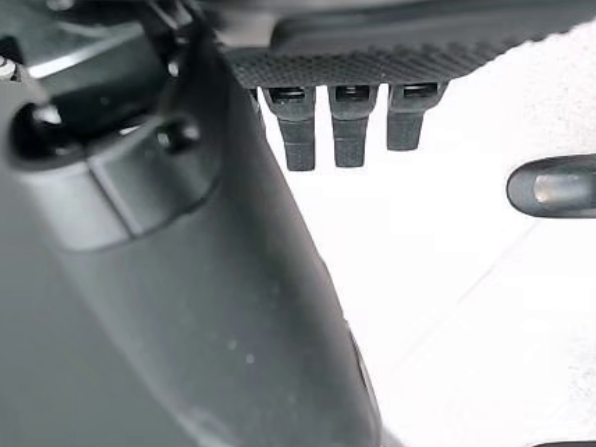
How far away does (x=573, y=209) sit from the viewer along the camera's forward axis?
0.44m

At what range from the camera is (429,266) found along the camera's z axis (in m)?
0.51

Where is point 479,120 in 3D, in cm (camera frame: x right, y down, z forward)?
(20.7, -11.9, 47.3)

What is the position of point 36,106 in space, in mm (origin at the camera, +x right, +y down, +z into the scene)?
(-36, -16, 57)

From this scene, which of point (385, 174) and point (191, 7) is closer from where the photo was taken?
point (191, 7)

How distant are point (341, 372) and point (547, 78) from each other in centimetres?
48.4

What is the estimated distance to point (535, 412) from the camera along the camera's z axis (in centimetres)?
48.7

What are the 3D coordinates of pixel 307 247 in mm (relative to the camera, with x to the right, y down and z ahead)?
(1, 4, 68)

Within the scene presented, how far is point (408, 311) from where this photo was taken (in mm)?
529

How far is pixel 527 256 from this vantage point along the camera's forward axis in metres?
0.47

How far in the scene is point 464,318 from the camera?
50.5 centimetres

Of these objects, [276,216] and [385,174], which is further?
[385,174]

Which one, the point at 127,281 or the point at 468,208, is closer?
the point at 127,281

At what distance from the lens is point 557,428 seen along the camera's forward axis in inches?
18.88

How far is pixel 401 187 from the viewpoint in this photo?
51.6 cm

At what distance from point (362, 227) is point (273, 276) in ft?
1.60

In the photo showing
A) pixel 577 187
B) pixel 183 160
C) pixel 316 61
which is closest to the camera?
pixel 183 160

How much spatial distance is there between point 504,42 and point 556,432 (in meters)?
0.56

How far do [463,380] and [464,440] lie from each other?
0.07 meters

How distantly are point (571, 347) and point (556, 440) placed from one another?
112 millimetres

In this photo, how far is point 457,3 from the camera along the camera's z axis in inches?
2.02

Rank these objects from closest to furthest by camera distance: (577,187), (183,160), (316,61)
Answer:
(183,160), (316,61), (577,187)

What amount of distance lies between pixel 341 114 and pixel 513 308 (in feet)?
1.42
